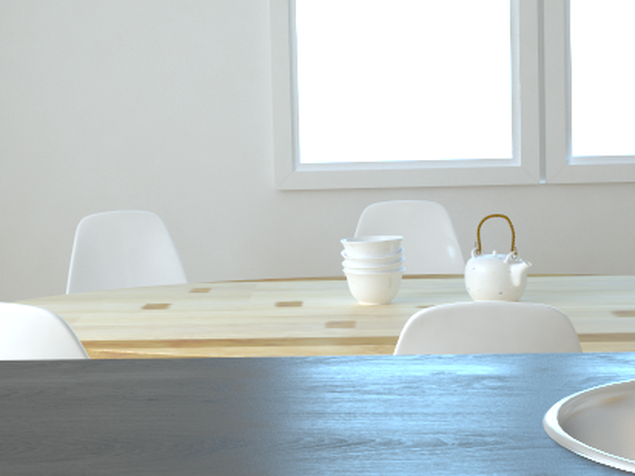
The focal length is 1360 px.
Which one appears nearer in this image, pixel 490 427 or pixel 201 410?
pixel 490 427

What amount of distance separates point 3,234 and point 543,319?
314cm

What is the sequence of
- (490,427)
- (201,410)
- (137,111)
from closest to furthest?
(490,427)
(201,410)
(137,111)

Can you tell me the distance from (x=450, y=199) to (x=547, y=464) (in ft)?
12.6

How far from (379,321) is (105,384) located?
1.72 meters

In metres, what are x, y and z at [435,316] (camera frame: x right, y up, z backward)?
(0.19, -0.12, -2.18)

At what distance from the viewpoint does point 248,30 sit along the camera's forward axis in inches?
190

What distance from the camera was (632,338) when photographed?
110 inches

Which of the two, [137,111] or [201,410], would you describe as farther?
[137,111]

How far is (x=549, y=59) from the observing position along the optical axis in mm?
4752

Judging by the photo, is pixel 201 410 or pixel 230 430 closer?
pixel 230 430

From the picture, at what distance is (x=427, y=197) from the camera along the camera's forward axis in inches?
192

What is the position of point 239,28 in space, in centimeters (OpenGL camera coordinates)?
(-28, 75, -482)

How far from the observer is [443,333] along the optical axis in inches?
86.0

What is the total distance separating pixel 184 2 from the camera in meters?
4.82

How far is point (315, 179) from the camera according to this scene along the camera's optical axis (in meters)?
4.82

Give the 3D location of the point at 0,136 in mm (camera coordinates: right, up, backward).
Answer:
(-1150, 369, -4892)

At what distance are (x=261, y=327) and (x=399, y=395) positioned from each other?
67.8 inches

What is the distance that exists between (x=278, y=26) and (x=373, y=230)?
0.97 meters

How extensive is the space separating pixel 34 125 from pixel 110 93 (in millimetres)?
301

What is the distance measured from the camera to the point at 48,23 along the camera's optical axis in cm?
484

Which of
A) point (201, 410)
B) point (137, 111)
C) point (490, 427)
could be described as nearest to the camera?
point (490, 427)

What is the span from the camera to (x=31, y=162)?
4.90 meters
